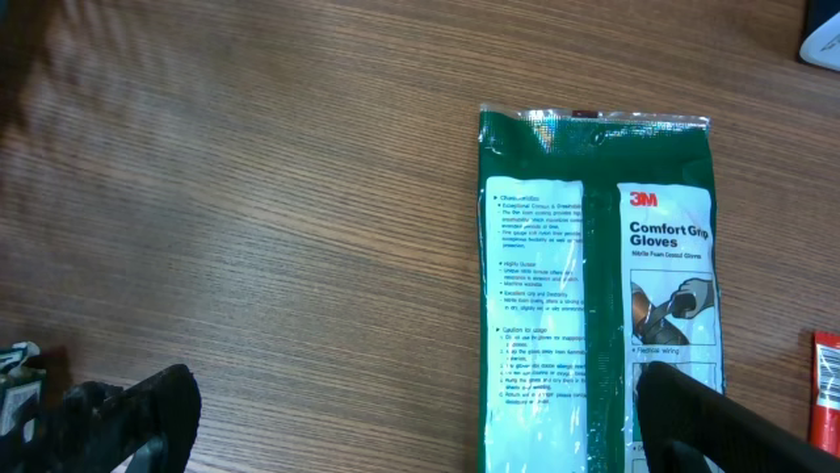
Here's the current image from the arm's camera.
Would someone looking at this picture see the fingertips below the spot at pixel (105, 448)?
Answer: No.
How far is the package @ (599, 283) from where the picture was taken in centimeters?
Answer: The package @ (599, 283) sits about 22 centimetres away.
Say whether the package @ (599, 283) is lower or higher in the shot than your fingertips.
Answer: The package @ (599, 283) is higher in the shot.
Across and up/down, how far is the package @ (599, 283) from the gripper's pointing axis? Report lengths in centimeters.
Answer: The gripper should go 9 centimetres to the right and 5 centimetres down.
